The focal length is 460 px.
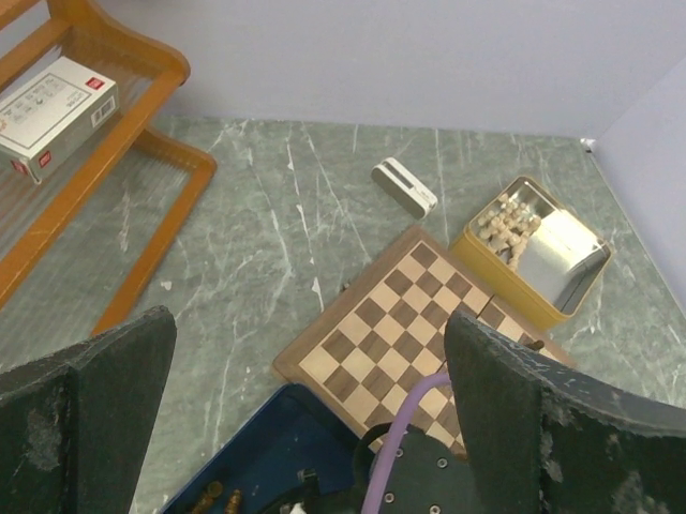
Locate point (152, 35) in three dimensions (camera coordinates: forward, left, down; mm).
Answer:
(549, 230, -267)

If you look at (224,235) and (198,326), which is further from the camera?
(224,235)

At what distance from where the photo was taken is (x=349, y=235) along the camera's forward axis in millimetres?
641

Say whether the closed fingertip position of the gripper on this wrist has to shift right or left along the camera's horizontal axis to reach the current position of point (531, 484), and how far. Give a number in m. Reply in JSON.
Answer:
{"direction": "right", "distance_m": 0.046}

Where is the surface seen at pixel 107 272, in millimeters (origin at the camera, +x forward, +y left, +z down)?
(509, 265, 18)

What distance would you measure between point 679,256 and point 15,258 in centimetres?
96.0

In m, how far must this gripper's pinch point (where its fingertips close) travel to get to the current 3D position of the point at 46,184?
0.35

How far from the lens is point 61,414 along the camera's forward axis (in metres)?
0.09

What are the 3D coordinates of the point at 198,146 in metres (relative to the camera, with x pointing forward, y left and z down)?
(0.640, 0.202, -0.155)

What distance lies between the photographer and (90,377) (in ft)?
0.31

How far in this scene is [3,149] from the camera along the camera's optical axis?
346mm

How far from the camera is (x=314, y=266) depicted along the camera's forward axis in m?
0.60

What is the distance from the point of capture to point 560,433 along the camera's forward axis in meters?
0.08

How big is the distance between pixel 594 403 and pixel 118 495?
0.11 meters

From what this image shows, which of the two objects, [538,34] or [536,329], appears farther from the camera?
[538,34]

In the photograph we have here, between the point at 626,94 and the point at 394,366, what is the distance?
27.39 inches

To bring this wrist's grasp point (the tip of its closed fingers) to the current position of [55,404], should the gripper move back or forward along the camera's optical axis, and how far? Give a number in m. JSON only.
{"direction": "back", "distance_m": 0.066}

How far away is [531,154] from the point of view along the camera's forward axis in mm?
854

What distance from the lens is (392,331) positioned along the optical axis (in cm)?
55.5

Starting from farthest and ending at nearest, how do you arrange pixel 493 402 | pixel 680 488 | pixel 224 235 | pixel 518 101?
1. pixel 518 101
2. pixel 224 235
3. pixel 493 402
4. pixel 680 488

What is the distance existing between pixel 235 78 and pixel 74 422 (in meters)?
0.62

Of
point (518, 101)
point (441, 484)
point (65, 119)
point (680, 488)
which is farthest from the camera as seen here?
point (518, 101)

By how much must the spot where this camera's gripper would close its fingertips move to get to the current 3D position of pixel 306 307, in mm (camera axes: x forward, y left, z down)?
(415, 34, 44)

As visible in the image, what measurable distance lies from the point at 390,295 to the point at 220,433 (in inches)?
10.00

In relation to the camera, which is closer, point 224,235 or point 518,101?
point 224,235

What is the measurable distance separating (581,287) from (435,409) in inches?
12.91

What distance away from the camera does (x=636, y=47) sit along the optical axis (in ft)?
2.47
